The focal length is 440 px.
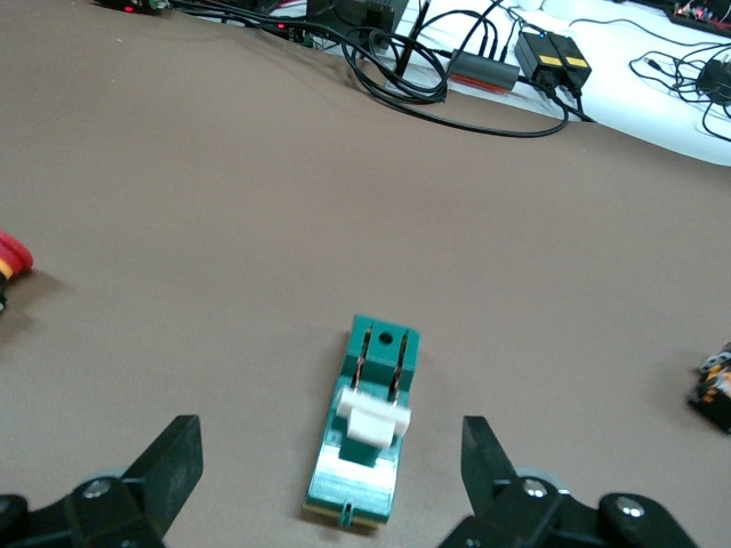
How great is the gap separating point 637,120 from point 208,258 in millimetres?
621

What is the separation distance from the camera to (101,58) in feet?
1.582

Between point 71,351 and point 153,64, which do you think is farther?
point 153,64

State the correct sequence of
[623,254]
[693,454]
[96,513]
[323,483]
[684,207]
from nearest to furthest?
[96,513], [323,483], [693,454], [623,254], [684,207]

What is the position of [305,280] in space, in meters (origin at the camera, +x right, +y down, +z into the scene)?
(-0.048, 0.001, 0.335)

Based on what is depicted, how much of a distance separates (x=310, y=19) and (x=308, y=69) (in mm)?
99

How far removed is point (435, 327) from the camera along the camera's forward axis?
32.7 cm

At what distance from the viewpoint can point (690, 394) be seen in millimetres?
326

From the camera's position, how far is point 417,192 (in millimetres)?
425

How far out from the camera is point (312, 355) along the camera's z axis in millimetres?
295

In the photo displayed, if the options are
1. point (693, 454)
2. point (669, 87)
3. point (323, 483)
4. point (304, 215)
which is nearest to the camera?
point (323, 483)

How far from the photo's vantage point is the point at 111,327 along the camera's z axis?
28.3 centimetres

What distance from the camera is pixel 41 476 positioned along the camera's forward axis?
0.224 meters

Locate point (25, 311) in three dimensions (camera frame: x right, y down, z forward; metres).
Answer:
(-0.219, 0.020, 0.280)

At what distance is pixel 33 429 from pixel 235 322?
0.122 meters

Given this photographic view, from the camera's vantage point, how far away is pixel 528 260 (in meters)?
0.391

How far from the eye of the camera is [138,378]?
0.265 m

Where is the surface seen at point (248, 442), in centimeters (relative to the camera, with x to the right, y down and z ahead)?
(-6.9, 9.3, 25.2)

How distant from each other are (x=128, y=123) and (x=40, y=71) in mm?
127

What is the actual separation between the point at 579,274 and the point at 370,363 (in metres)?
0.240

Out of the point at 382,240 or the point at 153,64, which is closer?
the point at 382,240

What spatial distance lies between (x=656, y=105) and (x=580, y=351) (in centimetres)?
54.2
